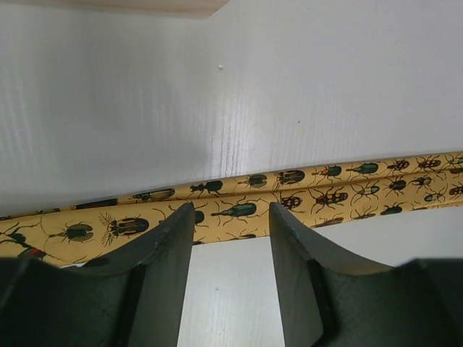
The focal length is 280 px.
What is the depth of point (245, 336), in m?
0.241
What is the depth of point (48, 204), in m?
0.153
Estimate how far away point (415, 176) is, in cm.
23.8
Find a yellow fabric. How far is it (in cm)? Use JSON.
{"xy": [340, 193], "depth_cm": 20.8}
